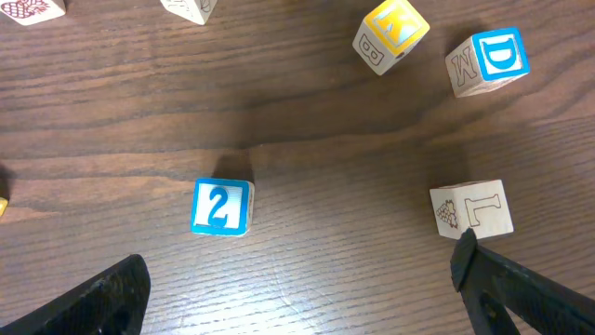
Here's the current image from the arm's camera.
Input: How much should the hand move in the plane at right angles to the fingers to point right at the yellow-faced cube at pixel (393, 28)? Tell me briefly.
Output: Translate 2.3 inches right and 2.8 inches up.
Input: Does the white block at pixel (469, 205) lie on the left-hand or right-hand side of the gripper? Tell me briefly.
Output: Going by the photo, right.
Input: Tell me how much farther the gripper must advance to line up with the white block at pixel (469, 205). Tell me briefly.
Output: 2.9 inches.
